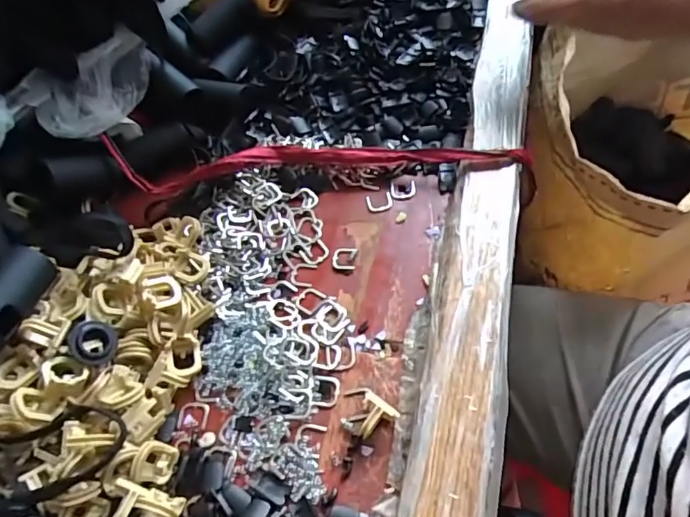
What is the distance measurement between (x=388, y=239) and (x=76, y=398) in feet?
0.740

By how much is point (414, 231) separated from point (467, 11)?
257 mm

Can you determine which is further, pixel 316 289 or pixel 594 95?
pixel 594 95

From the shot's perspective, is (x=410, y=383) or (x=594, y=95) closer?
(x=410, y=383)

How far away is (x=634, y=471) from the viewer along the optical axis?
27.3 centimetres

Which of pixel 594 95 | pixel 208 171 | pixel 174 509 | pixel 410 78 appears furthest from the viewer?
pixel 594 95

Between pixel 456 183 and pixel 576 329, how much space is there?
0.528 ft

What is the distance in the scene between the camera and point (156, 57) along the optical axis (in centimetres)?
43.4

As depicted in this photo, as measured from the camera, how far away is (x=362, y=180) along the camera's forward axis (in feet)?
1.345

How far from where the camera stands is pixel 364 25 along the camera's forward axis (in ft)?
1.571

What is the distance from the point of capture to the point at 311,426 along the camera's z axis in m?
0.310

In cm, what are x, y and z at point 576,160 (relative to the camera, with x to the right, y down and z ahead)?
(19.2, -8.2, 42.8)

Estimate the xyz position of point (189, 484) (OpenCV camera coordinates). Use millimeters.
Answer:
(-89, 130, 296)

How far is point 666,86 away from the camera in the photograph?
747mm

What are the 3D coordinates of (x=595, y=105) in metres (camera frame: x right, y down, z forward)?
(0.348, -0.213, 0.717)

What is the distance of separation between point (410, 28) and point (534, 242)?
0.271 metres

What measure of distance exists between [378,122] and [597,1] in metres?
0.176

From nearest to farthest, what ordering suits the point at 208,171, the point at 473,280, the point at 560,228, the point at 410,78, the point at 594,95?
the point at 473,280 < the point at 208,171 < the point at 410,78 < the point at 560,228 < the point at 594,95

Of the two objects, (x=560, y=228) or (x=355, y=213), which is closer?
(x=355, y=213)

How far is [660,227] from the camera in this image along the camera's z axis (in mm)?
404

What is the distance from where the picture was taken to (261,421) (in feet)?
1.027

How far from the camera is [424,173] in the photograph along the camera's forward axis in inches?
16.11

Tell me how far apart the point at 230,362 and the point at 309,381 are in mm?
54
